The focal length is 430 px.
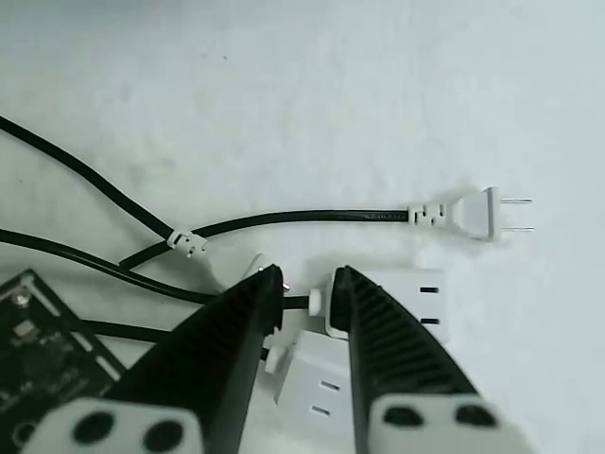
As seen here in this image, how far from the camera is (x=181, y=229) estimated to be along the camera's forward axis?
0.196 meters

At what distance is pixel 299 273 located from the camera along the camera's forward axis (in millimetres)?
193

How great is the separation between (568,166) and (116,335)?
8.69 inches

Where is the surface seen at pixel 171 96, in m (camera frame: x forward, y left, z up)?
(0.209, 0.061, 0.061)

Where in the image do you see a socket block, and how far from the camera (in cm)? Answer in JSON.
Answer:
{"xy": [421, 302], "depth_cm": 17.1}

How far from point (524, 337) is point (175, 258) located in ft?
0.521

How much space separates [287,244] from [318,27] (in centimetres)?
11.1

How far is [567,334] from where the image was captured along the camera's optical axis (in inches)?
7.54

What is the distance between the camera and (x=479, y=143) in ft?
0.680

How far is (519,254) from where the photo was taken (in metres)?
0.198

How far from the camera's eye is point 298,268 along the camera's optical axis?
0.193 metres

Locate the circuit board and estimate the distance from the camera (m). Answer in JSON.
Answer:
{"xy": [33, 351], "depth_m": 0.177}

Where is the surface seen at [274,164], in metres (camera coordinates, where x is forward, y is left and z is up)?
(0.203, 0.011, 0.028)

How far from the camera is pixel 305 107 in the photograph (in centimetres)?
20.9

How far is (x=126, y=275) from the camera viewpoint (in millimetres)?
187

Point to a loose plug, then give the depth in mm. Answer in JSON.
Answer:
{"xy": [469, 214], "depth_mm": 190}

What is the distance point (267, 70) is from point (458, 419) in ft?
0.592
